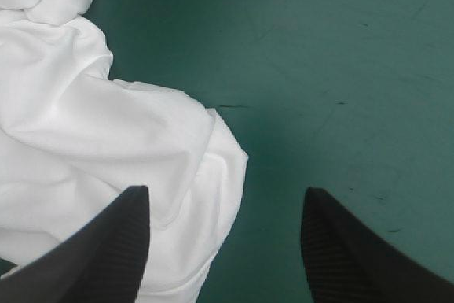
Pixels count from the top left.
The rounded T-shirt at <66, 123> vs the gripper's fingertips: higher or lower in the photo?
Higher.
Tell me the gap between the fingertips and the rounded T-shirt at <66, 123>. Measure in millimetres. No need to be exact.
177 millimetres.
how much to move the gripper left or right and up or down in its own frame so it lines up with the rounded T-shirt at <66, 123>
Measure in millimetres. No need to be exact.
106 millimetres to the left, 26 millimetres down.
